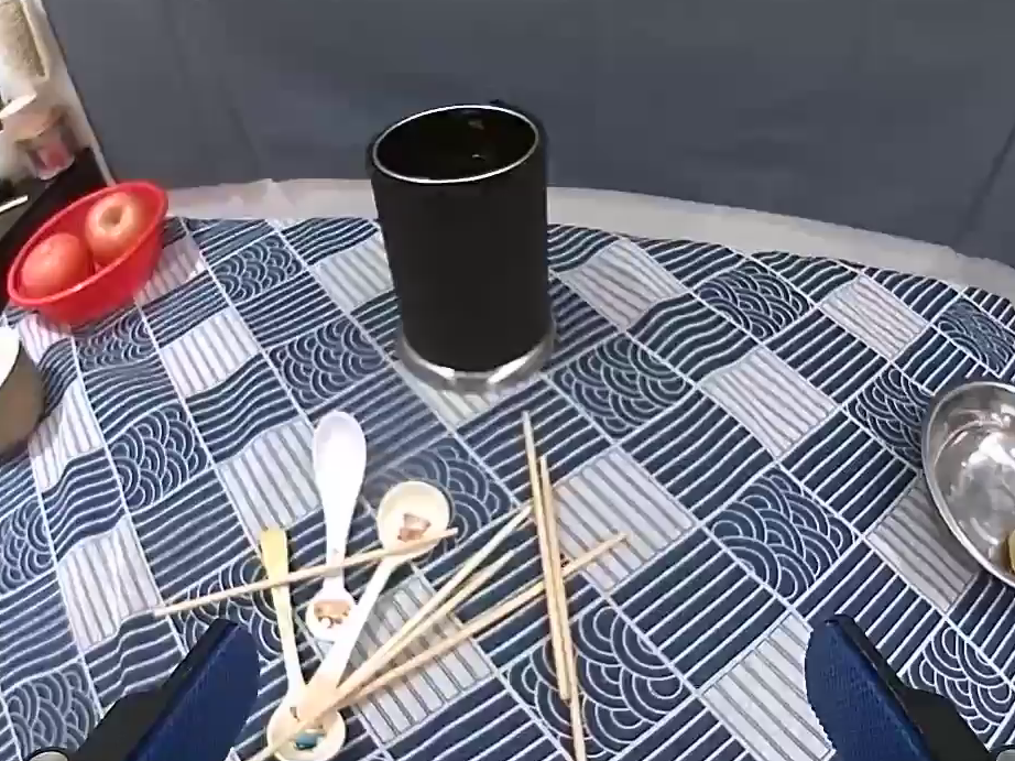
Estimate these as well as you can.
Operator: Ignore everything else; how wide is the black utensil cup?
Robot: 0.095 m
Operator: Which one is deeper in the image, the black utensil cup or the red bowl?
Robot: the red bowl
Operator: How far off is the small steel dish from whoever took this picture?
Robot: 0.387 m
